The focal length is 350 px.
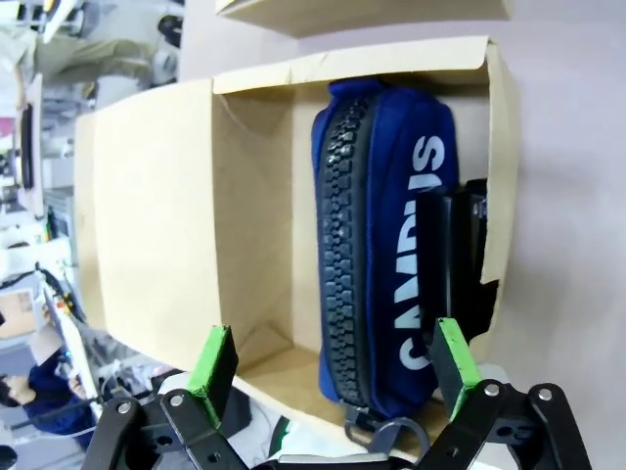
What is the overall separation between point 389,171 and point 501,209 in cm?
5.7

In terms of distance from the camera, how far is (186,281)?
275mm

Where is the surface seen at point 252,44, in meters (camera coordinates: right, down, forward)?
(-0.059, -0.193, 0.310)

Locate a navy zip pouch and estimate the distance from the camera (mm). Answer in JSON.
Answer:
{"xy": [391, 255], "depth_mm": 178}

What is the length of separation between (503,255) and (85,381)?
2104mm

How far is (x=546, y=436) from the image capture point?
2.89 inches

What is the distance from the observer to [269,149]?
0.28 metres

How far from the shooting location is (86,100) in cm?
270.4

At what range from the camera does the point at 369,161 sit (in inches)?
6.58

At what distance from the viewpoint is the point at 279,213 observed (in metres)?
0.30

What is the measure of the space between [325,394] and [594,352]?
0.609 feet

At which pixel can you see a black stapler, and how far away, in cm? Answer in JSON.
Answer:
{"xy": [460, 258], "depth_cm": 14.8}

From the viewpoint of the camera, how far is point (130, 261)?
1.007ft

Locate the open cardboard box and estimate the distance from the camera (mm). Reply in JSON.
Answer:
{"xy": [148, 216], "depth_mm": 283}

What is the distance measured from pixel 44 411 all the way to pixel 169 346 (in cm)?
229.9

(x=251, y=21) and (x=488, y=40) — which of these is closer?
(x=488, y=40)

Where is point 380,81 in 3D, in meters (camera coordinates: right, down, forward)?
(0.036, -0.087, 0.179)

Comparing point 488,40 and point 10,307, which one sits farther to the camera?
point 10,307

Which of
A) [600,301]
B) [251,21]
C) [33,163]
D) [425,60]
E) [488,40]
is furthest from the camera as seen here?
[33,163]

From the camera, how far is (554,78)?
16.8 cm
